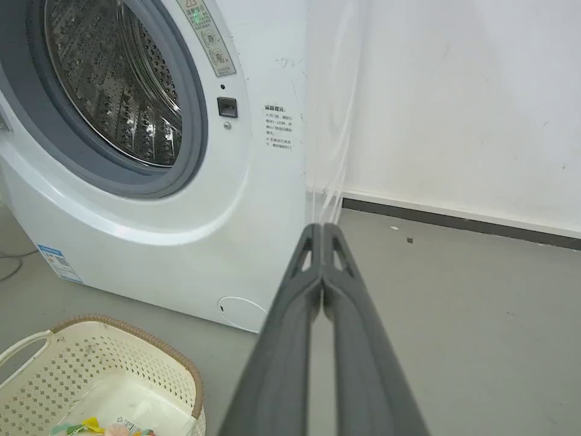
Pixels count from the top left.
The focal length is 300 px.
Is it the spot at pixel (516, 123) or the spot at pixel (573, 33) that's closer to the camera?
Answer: The spot at pixel (573, 33).
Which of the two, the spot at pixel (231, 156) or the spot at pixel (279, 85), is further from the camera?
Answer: The spot at pixel (231, 156).
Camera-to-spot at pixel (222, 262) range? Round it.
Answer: Approximately 50 cm.
